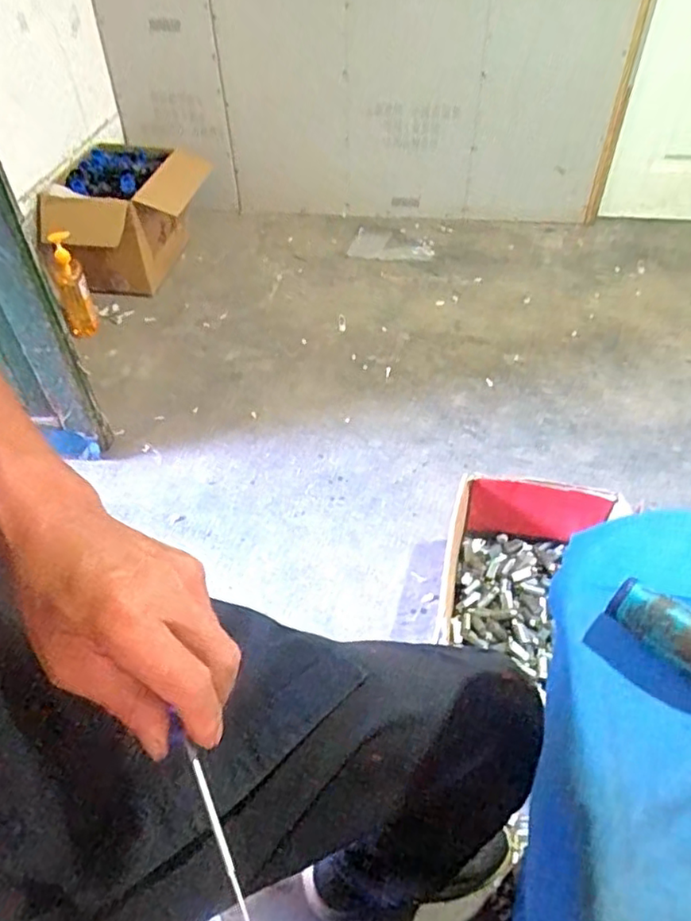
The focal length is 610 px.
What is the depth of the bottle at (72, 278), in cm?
159.2
